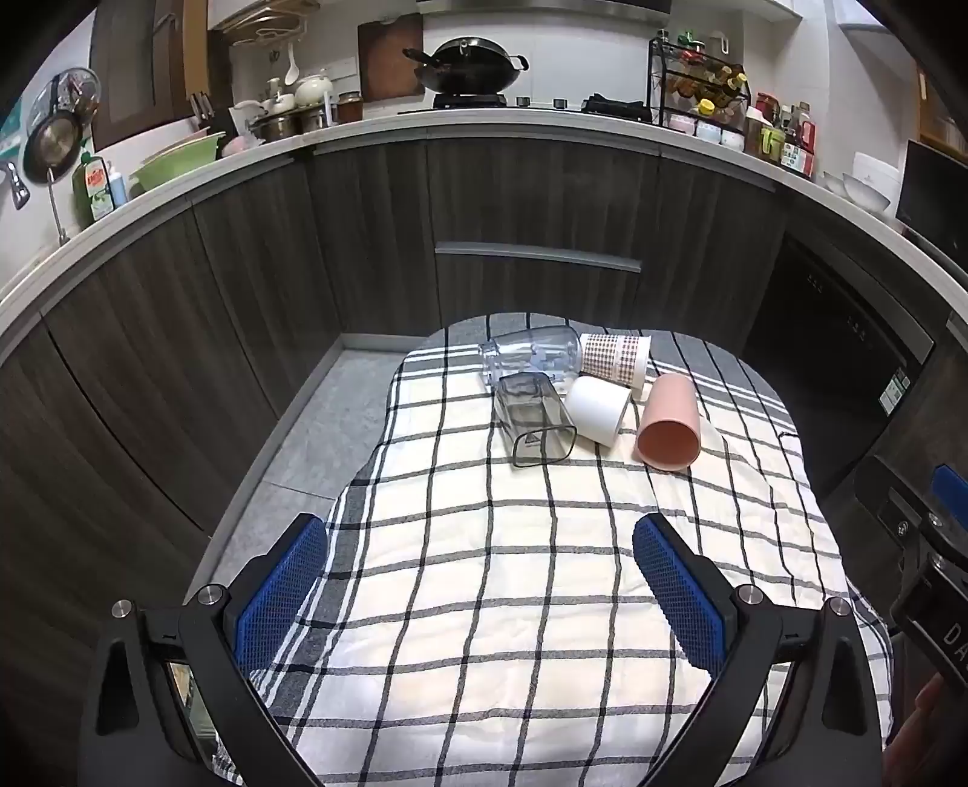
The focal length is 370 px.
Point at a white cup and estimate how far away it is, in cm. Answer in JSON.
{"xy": [598, 409], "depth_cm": 37.4}
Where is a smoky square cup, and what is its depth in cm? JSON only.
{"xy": [536, 421], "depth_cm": 36.3}
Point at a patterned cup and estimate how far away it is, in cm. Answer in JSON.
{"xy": [614, 356], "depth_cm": 44.3}
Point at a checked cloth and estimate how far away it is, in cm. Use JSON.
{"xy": [515, 576], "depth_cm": 30.4}
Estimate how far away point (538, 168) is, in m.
0.784
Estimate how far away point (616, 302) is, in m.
1.010
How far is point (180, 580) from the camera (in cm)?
57.2
